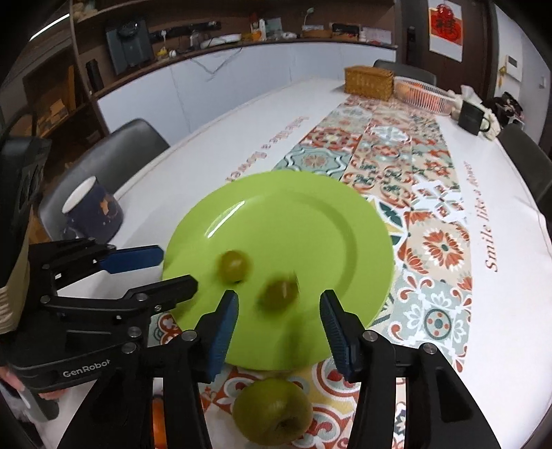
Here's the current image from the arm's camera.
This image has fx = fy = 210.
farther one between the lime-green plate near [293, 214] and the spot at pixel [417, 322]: the lime-green plate near [293, 214]
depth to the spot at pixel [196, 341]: 7.1 cm
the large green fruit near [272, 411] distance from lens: 8.6 cm
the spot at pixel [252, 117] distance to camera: 46.7 cm
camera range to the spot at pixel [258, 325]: 15.6 cm
